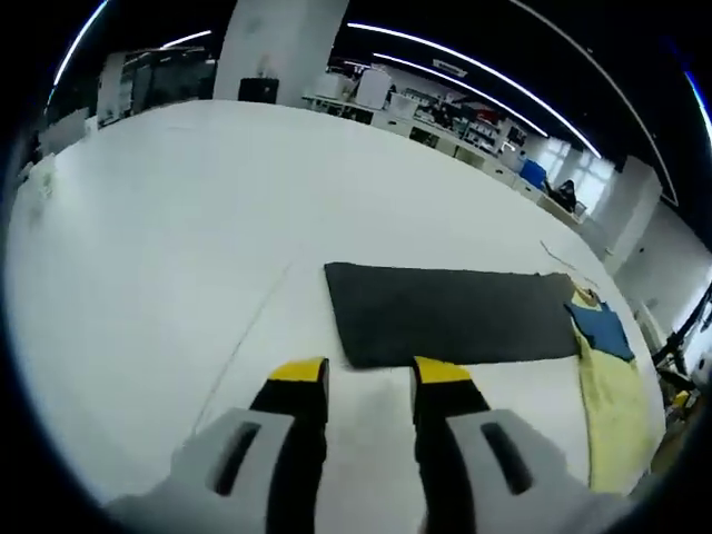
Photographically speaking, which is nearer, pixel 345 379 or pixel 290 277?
pixel 345 379

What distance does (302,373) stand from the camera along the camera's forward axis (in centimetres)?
8.6

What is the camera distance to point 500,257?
31.8cm

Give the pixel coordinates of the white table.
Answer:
[156,221]

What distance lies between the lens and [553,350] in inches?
7.64

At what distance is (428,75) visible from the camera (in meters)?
4.264

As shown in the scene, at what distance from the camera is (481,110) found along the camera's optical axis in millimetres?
4593

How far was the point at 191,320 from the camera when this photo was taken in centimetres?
13.8

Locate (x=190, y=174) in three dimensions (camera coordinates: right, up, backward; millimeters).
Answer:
(-288, 145, -285)

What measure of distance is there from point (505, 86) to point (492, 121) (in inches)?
48.11

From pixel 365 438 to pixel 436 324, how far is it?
109mm

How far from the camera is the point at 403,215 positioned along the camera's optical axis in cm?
32.8

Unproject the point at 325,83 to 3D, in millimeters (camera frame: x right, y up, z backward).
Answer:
(-413, 1793, -1834)

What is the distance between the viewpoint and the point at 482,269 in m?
0.277

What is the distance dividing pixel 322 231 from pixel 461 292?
16.1 cm

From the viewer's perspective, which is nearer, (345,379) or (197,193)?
(345,379)

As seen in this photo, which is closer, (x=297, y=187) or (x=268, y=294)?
(x=268, y=294)

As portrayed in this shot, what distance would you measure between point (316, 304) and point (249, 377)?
8.1cm
